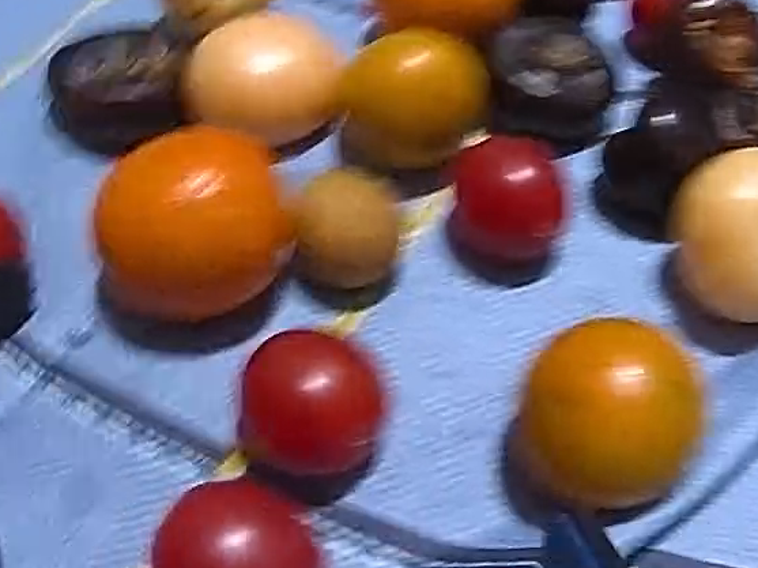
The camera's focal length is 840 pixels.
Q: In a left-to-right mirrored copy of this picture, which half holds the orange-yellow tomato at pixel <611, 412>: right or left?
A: left
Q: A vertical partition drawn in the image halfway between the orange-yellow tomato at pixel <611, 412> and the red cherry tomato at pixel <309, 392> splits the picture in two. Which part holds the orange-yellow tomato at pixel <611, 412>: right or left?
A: right
